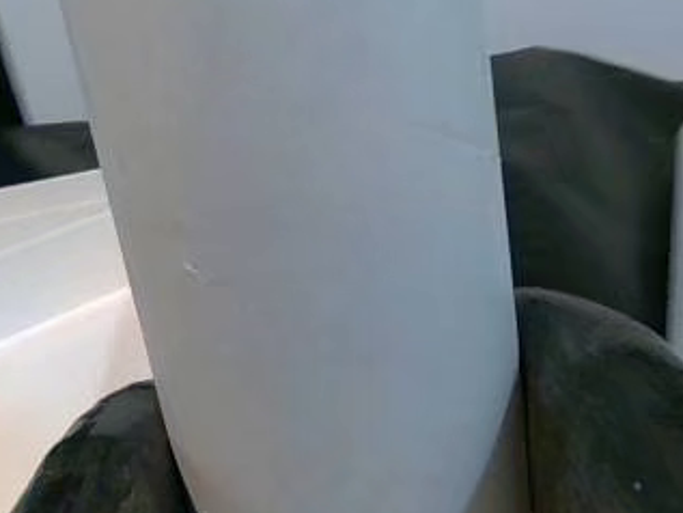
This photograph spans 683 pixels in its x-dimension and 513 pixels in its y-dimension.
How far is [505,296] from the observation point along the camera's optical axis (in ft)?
0.261

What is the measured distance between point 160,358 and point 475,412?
0.028 metres

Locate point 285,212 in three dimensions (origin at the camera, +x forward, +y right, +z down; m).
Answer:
(0.068, -0.004, -0.003)

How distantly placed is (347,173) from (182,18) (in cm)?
1.7

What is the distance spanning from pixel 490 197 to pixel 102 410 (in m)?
0.043

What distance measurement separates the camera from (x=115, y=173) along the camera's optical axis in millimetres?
71

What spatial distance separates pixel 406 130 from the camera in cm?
6.9

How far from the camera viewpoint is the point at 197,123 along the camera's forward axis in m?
0.066

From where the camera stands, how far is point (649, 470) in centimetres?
6.6

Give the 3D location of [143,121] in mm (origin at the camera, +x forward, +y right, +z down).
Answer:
(68, -16, -11)

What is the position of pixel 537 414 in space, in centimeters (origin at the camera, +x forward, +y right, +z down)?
(8.1, 1.8, 1.4)

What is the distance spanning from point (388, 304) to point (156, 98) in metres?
0.025

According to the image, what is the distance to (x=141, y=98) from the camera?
0.221 ft

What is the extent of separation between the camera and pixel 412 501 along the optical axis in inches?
2.97

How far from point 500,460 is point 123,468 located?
3.4cm

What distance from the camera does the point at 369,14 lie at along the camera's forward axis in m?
0.066

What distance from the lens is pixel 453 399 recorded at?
0.247 feet
